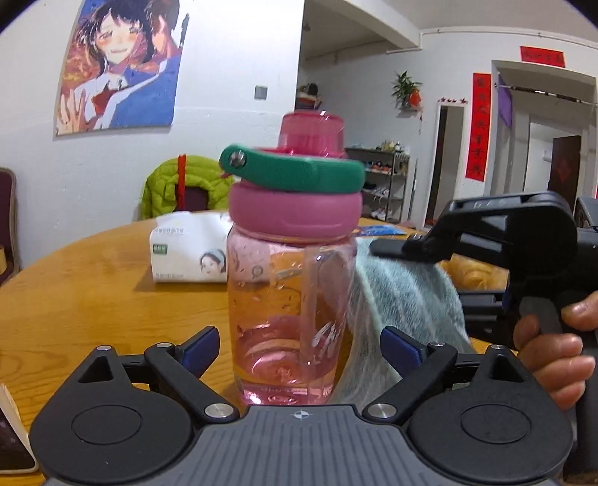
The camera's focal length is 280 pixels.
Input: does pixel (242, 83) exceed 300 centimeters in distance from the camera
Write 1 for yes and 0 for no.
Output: 0
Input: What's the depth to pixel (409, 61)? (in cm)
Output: 237.0 centimeters
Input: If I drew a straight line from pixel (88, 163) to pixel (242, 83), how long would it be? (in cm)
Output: 102.3 centimeters
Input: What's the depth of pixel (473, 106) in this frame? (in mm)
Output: 2023 millimeters
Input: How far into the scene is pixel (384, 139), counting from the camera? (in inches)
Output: 115.0 inches
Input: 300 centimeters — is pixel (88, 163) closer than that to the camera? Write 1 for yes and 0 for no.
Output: 1
